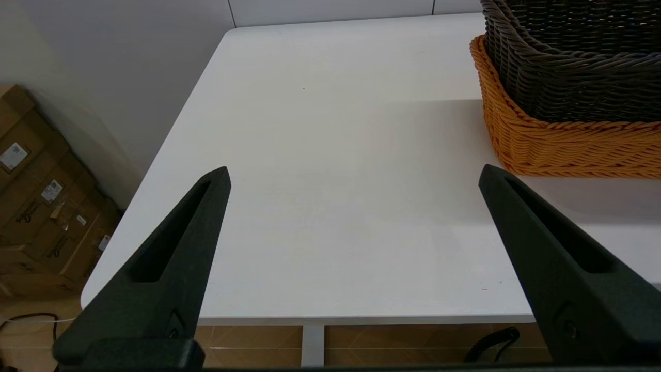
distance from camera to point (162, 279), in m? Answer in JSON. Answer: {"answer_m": 0.074}
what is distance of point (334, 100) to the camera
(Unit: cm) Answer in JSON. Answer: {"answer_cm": 48.5}
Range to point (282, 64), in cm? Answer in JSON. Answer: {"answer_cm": 56.6}
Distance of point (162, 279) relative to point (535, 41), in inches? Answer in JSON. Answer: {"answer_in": 13.1}
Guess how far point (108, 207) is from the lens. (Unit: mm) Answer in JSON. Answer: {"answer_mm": 1118}
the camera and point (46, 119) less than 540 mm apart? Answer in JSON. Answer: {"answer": false}
